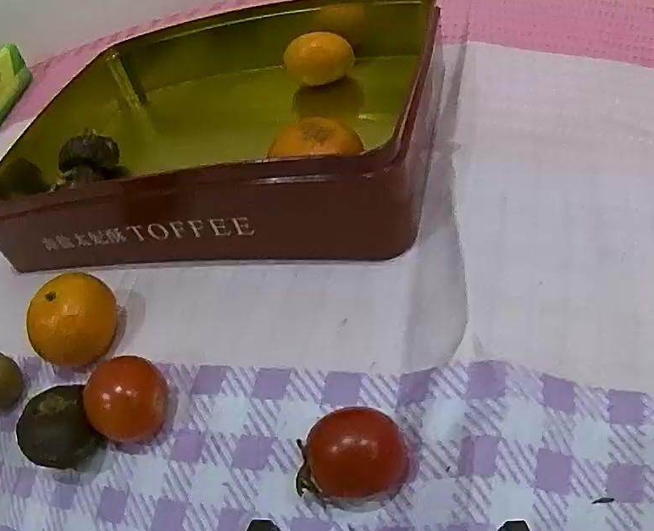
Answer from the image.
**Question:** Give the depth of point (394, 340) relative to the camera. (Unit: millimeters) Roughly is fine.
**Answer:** 182 mm.

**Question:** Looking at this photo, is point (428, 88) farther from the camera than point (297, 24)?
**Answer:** No.

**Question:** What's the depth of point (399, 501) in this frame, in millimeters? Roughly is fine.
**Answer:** 141 mm.

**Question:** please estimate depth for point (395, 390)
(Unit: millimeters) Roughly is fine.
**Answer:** 168 mm.

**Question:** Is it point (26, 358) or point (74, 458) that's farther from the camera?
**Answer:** Point (26, 358).

